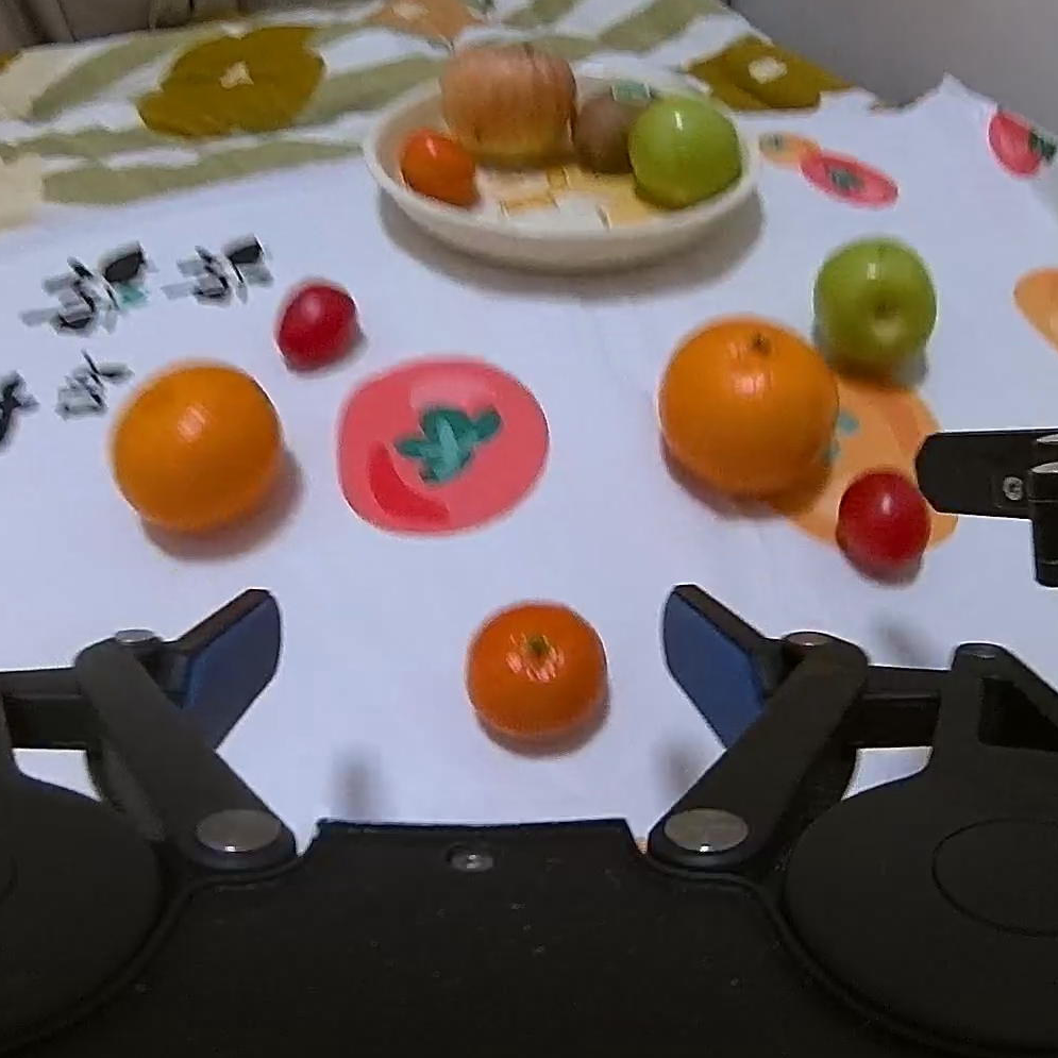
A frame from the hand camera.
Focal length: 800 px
Going by the image alone, is the small orange @ (534,660) on the right or the left of the orange fruit @ (197,439)?
right
To place the orange fruit @ (197,439) at the green apple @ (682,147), which direction across the image would it travel, left or right?
right
Given the location of the red cherry tomato @ (883,511), what camera-frame translation (left/right, up/down, forward/back) would bring the small orange @ (534,660) to it? (Unit: meters) Positive means right and down and forward.
[0.112, -0.031, 0.032]
Does the small orange @ (534,660) measure wider than 0.07 metres? Answer yes or no.
No.
